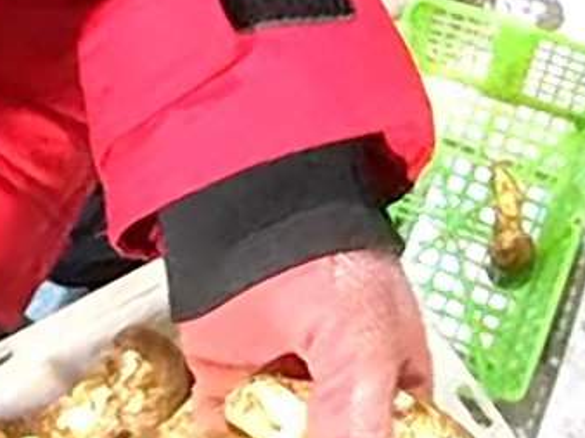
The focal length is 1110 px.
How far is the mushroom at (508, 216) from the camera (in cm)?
102.1
